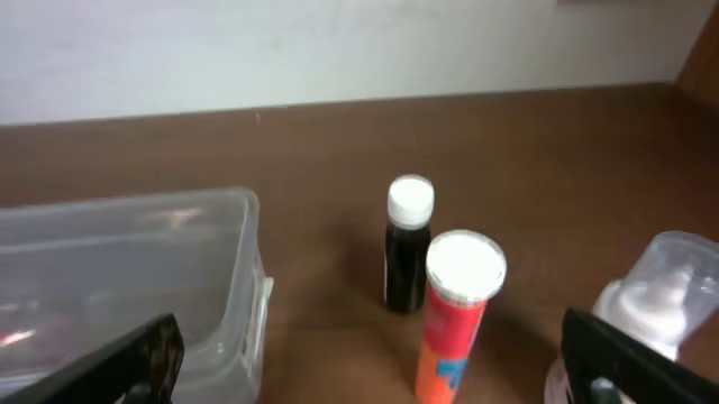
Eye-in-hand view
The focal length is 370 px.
Operator: Does the spot at pixel (x=128, y=92) lie farther from the camera than the orange tube @ (x=455, y=314)? (Y/N)
Robot: Y.
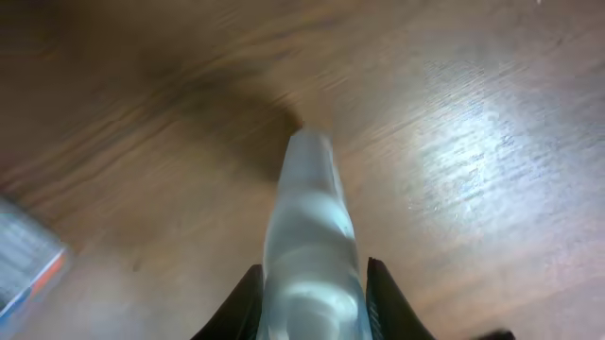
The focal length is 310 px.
Operator: Does the spot at pixel (x=328, y=326) lie farther from the camera than the spot at pixel (x=299, y=46)? (Y/N)
Robot: N.
